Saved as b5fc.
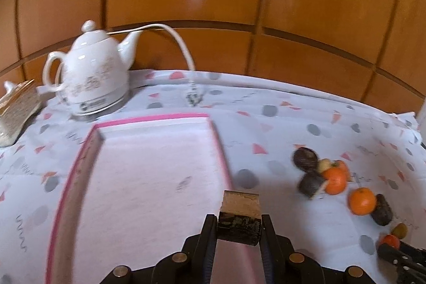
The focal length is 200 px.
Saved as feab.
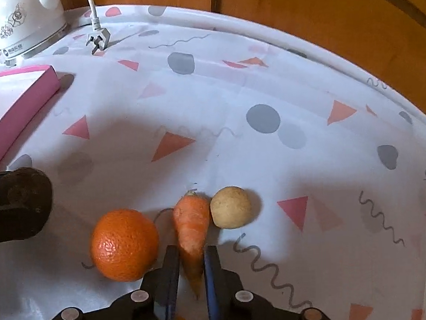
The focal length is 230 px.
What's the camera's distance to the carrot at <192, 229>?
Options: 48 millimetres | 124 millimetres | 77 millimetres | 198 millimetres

124 millimetres

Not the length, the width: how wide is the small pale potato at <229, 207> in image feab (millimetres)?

25 millimetres

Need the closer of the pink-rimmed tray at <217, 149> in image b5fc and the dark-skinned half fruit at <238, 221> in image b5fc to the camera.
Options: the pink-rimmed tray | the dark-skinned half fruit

the dark-skinned half fruit

